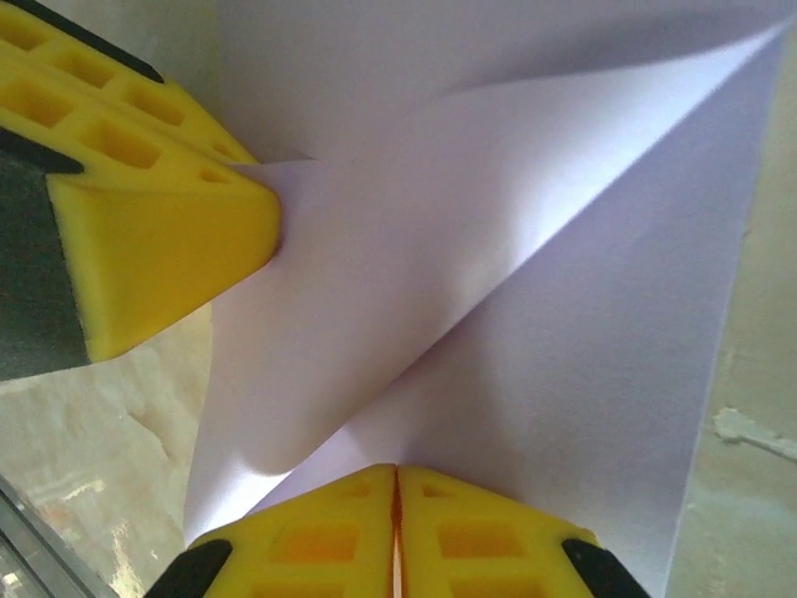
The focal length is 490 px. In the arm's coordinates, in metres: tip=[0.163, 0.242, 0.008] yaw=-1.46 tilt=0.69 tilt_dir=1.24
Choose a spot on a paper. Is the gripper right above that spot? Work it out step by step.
Paper: pixel (561, 399)
Where the gripper would land: (404, 487)
Error right in the image ~ 0.029 m
Error up in the image ~ 0.024 m
Image right, in the arm's axes = (cos(yaw), sin(yaw)) = (cos(-1.46), sin(-1.46)) = (0.111, -0.994)
Image up, in the arm's axes = (-sin(yaw), cos(yaw)) = (0.994, 0.111)
Move = error right * image right + error up * image up = 0.029 * (0.111, -0.994) + 0.024 * (0.994, 0.111) = (0.027, -0.026) m
Goal = tip + move = (0.163, 0.242) + (0.027, -0.026) = (0.190, 0.216) m
Distance to move = sqrt(0.027**2 + (-0.026)**2) = 0.037 m
Lined up (within 0.02 m)? 0.037 >= 0.02, so no
